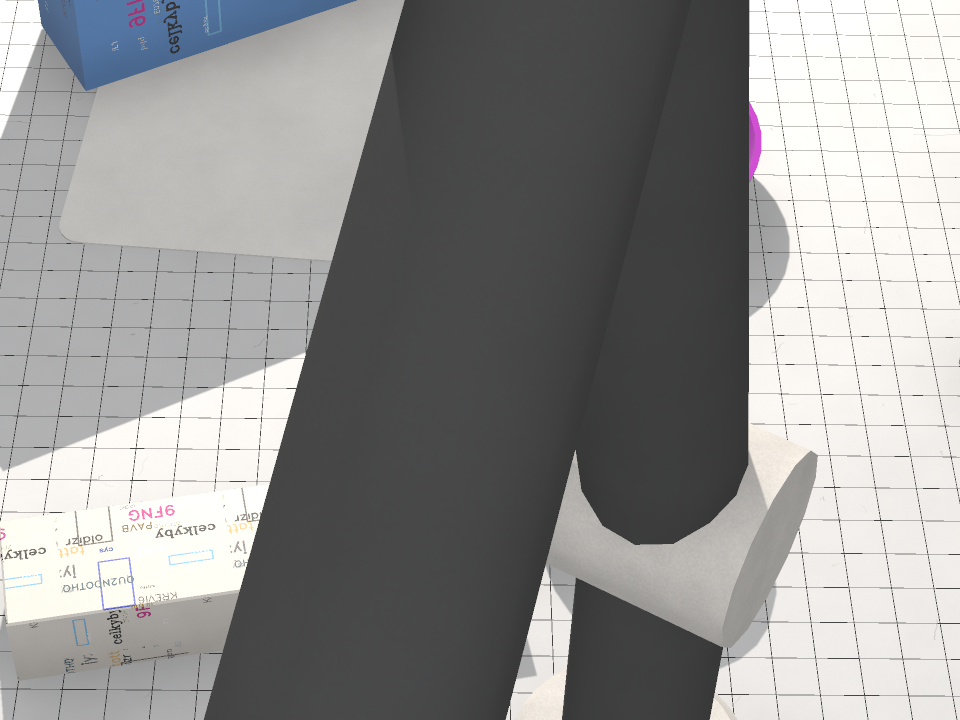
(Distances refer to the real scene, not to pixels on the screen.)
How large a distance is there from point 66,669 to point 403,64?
50.8cm

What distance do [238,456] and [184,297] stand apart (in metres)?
0.09

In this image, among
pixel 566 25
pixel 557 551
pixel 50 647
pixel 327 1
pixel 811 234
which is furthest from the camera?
pixel 327 1

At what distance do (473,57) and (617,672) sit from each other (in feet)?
1.22

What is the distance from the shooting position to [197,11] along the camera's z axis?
3.522 ft

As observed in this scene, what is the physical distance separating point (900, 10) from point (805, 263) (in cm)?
18.8

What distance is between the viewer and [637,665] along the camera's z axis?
0.72 metres

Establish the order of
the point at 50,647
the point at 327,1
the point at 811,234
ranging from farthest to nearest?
the point at 327,1
the point at 811,234
the point at 50,647

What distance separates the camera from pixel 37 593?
0.83 metres

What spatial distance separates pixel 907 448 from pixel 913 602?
0.257 feet

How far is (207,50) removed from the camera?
3.590 feet

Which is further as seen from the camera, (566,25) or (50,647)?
(50,647)

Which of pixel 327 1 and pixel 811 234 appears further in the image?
pixel 327 1

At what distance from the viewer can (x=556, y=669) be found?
0.86 meters

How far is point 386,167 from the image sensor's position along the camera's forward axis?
1.272 feet

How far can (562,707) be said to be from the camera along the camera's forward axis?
0.81 metres

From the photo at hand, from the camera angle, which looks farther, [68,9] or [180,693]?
[68,9]

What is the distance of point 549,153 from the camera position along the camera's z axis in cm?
38.2

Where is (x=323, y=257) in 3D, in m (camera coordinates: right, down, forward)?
(-0.069, -0.045, 1.004)

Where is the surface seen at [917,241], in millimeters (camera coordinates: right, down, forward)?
(196, -53, 1022)

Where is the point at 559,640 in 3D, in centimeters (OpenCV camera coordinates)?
(3.0, 10.7, 87.2)

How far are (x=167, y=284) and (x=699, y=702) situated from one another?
35.4cm

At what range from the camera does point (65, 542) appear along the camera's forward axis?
851mm
